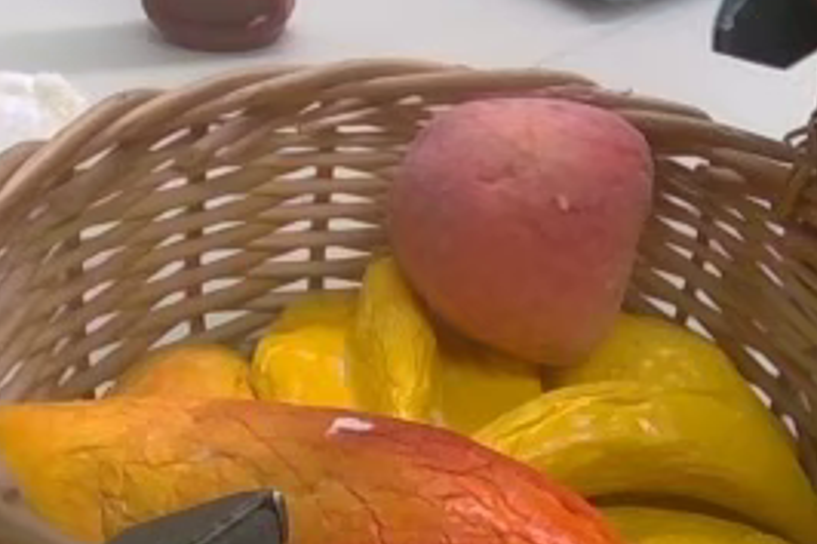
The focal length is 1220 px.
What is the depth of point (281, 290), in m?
0.306
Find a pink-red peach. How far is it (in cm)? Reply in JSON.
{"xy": [520, 222], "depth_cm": 25.8}
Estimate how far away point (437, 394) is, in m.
0.273
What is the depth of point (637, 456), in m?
0.240
